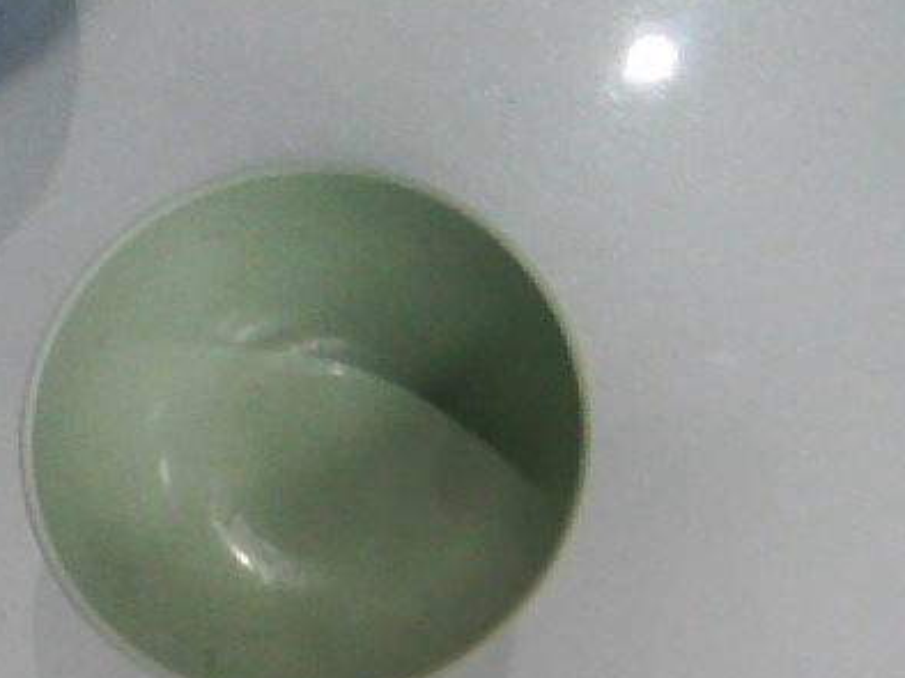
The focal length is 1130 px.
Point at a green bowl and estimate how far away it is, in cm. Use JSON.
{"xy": [304, 421], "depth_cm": 32.6}
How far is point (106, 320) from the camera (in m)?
0.28
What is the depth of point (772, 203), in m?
0.33
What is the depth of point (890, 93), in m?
0.33
